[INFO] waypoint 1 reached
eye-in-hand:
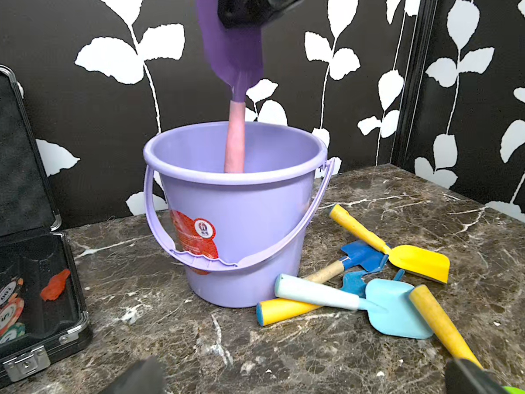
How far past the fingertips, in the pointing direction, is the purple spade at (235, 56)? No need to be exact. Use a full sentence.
Along the gripper's pointing direction, the purple spade at (235, 56) lies ahead of the fingertips by 28 centimeters.
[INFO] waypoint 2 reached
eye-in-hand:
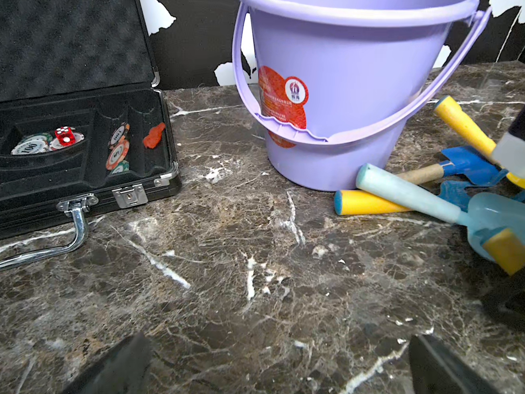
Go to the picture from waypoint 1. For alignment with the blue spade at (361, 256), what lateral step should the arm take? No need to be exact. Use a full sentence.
The horizontal offset in the image from the tool tip to the blue spade at (361, 256) is 9 centimeters right.
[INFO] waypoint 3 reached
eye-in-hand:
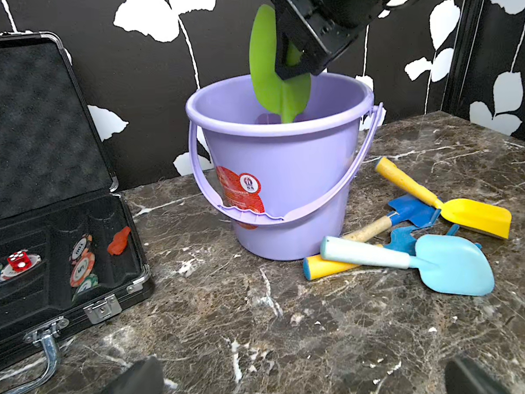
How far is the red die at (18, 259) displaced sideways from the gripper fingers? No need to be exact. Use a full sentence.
Centering the tool tip on the red die at (18, 259) calls for a sideways translation of 34 centimeters left.
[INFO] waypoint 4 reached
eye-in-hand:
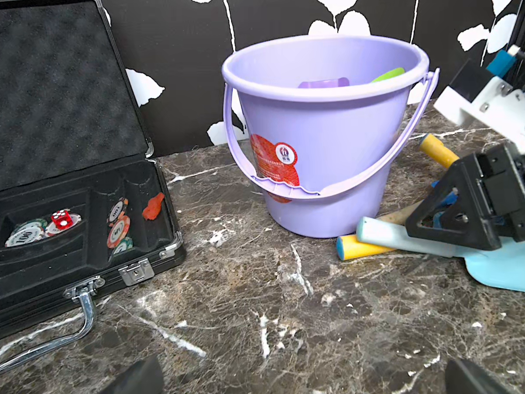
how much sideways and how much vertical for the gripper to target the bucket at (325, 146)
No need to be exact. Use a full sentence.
The planar move that aligns the end effector with the bucket at (325, 146) is 2 centimeters right and 1 centimeter up.
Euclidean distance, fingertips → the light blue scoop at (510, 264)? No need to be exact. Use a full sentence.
The light blue scoop at (510, 264) sits 31 centimeters from the gripper's fingertips.
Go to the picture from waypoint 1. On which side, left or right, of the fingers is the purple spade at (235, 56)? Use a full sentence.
Horizontally, the purple spade at (235, 56) is offset from the gripper to the left.
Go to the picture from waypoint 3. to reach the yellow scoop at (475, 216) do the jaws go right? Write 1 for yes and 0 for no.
1
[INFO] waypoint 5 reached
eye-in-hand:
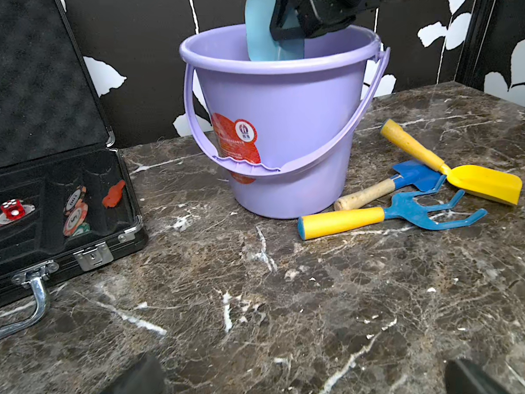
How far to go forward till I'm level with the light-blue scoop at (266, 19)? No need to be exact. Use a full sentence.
In the pointing direction, the distance still to close between the jaws and the light-blue scoop at (266, 19) is 28 centimeters.
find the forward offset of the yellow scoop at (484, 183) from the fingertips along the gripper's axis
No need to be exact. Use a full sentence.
Looking down the gripper's axis, the fingertips are behind the yellow scoop at (484, 183) by 30 centimeters.
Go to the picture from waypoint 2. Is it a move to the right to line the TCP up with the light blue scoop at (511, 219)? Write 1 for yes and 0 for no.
1
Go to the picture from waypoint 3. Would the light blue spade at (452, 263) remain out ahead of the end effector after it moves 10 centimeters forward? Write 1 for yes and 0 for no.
1
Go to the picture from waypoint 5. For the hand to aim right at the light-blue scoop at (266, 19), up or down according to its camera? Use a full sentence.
To point right at the light-blue scoop at (266, 19), the image-frame shift for the gripper is up.
